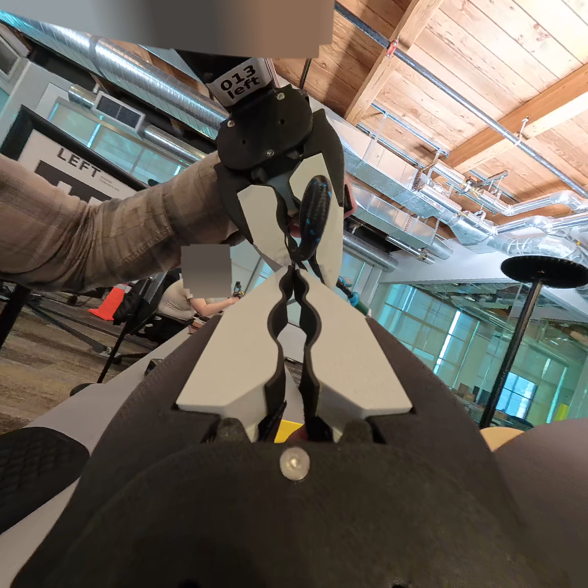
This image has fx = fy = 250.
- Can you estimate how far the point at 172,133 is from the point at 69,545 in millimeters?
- About 5409 mm
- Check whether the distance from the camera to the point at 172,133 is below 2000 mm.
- No
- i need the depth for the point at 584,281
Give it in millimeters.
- About 1400 mm
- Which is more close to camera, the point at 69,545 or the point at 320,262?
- The point at 69,545
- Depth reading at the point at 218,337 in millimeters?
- About 85 mm
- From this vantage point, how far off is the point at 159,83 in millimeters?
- About 2856 mm
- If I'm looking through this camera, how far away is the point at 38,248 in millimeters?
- About 268 mm
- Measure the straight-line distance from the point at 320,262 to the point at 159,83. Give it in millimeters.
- About 3951 mm
